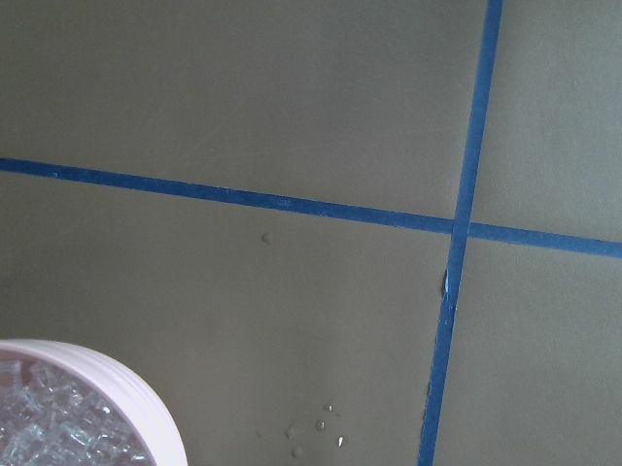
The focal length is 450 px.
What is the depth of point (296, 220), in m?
0.31
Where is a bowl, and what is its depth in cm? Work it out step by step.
Pixel: (147, 407)
Opposite edges: (39, 340), (184, 447)
Span in the image = sqrt((184 - 39)^2 + (447 - 340)^2) = 180 px
Physical span: about 10.4 cm
Distance from the camera = focal length * physical span / span in the image = 450 * 10.4 / 180 = 26.0 cm
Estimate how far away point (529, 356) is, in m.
0.30
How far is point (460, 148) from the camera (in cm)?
30.3
